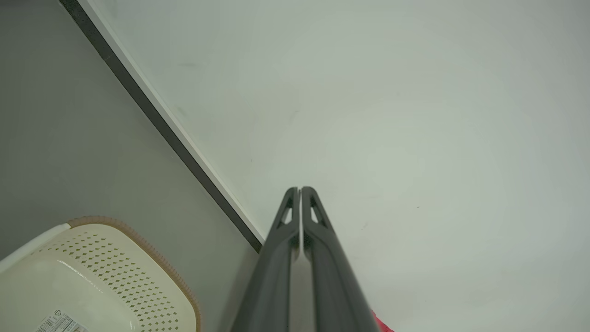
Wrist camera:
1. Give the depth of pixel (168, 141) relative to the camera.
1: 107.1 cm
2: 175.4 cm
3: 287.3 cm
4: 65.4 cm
4
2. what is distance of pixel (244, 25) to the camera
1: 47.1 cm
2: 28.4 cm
1
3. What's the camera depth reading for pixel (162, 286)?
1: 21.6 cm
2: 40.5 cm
2
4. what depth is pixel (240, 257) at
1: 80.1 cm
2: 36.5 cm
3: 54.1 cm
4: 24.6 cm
1
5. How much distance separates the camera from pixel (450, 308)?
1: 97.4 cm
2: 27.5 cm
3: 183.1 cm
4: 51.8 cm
1
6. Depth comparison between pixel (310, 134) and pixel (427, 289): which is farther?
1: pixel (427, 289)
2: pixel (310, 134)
1
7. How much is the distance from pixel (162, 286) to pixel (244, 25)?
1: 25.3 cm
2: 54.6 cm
2
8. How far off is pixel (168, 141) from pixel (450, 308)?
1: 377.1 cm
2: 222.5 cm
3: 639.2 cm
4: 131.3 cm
4
